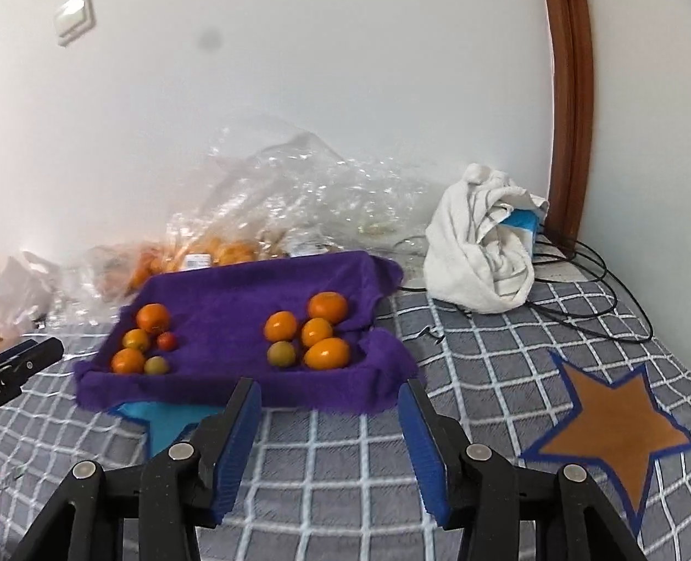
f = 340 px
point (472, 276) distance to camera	33.8 cm.
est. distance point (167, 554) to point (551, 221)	68.9 cm.
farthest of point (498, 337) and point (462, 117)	Point (462, 117).
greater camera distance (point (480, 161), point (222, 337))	Point (480, 161).
